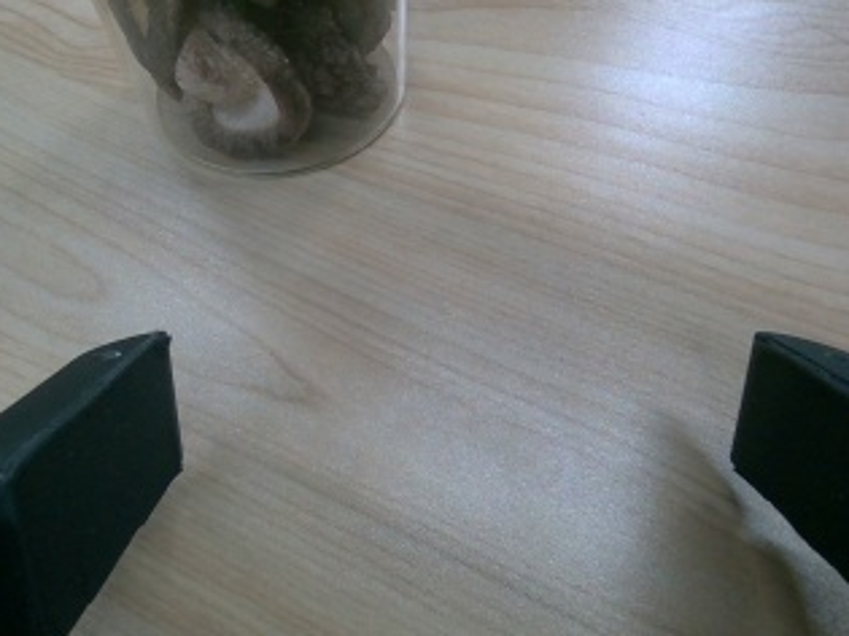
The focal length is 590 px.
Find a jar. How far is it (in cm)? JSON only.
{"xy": [265, 66], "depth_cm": 11.3}
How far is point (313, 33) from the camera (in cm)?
11.3
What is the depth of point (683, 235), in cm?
12.5
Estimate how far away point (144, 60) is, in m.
0.118
